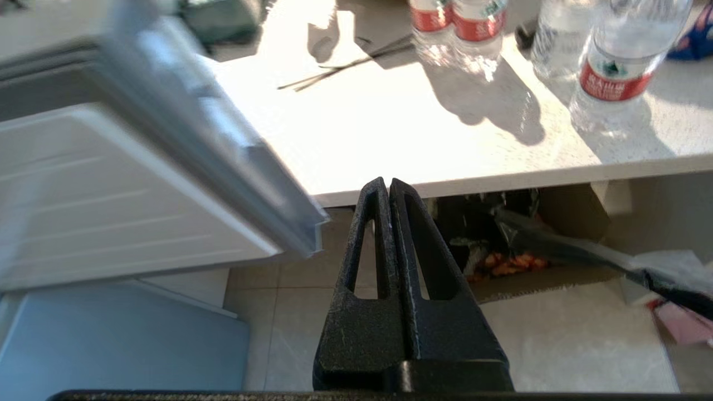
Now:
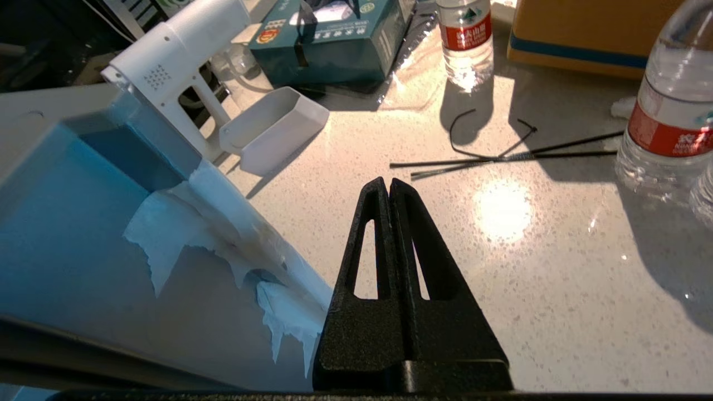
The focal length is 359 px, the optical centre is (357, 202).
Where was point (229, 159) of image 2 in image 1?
hidden
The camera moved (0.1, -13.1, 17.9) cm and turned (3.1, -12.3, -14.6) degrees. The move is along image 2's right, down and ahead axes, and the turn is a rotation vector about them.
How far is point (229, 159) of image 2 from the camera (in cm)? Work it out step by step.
Match in image 1: hidden, so can't triangulate
Depth by eye ≈ 57.9 cm
